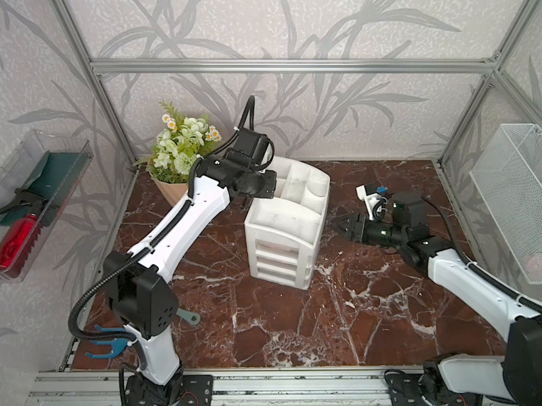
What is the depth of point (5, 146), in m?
0.691
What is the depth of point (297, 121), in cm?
114.4
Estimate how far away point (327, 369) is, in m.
0.798
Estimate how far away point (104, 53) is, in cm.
94.5
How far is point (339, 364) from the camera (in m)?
0.791
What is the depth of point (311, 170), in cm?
87.3
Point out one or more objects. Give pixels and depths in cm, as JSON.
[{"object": "black clamp in tray", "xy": [36, 202], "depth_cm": 66.6}, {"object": "red brush in tray", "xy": [11, 257], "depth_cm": 56.6}, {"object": "green card in tray", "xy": [58, 172], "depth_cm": 77.5}]
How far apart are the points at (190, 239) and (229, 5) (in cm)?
65.6
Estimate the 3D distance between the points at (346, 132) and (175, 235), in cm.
85.5
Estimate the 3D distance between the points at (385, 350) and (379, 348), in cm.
1.6
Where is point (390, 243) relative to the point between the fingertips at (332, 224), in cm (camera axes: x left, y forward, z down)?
-11.0, -10.5, 3.3
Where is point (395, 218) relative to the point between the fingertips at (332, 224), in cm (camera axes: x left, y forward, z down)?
-11.0, -13.7, -2.6
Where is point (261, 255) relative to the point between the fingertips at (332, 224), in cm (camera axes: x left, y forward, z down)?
18.0, 1.3, 8.2
